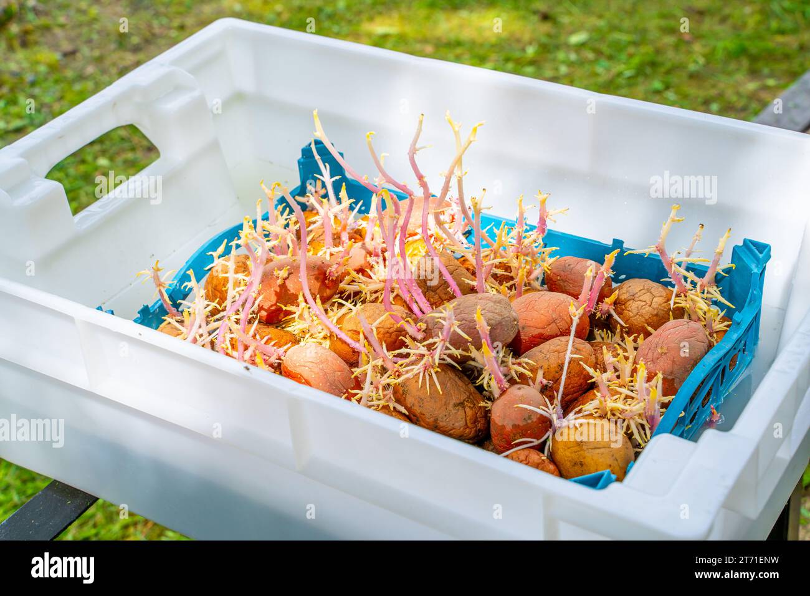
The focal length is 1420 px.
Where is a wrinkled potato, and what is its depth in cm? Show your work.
Location: (445, 404)
Opposite edges: (341, 360), (488, 425)
Size in pixels = √((488 − 341)² + (425 − 360)²) = 161 px
Physical size ≈ 7.9 cm
Depth = focal length × physical size ÷ size in pixels = 1420 × 7.9 ÷ 161 = 69.7 cm
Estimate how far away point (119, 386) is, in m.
0.70
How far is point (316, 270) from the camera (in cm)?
77.3
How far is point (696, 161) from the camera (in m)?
0.82
